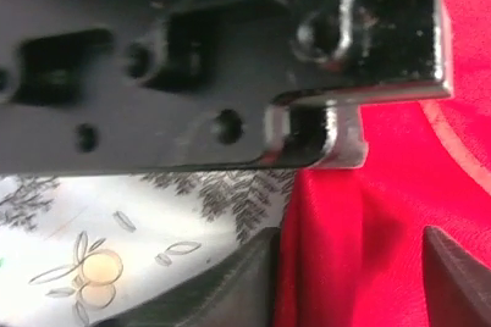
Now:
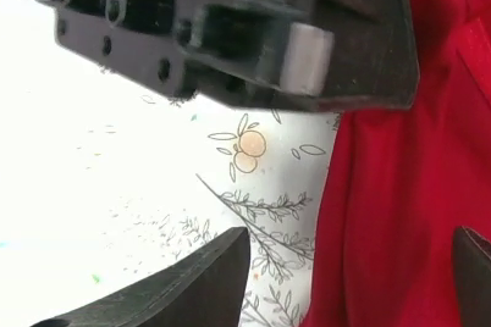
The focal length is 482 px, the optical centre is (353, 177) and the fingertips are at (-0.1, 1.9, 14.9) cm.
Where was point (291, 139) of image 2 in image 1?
[153, 244]
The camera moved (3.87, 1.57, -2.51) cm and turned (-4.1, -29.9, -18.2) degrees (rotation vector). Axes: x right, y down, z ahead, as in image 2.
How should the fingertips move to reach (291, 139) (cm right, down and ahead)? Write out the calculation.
In image 1: (153, 244)
Lens distortion: small
Without the rotation = (153, 244) rotated by (4.1, 29.9, 18.2) degrees = (407, 183)
Parallax in x = 407 - 291 = 116 px
Pixels from centre = 407 - 353 = 54 px
Depth = (focal length · move right - pixels from centre · move ahead) / parallax = (482 · 3.87 - 54 · (-2.51)) / 116 = (1865.34 - (-135.54)) / 116 = 2000.88 / 116 = 17.2 cm
Right of the camera = (x - centre x) · depth / focal length = (291 - 353) · 17.2 / 482 = -2.2 cm
Down from the camera = (y - centre y) · depth / focal length = (139 - 177) · 17.2 / 482 = -1.4 cm
From the fingertips = (right, down, depth) - fingertips = (-2.2, -1.4, 17.2) - (-0.1, 1.9, 14.9) = (-2.1, -3.3, 2.3) cm
Between the fingers? no
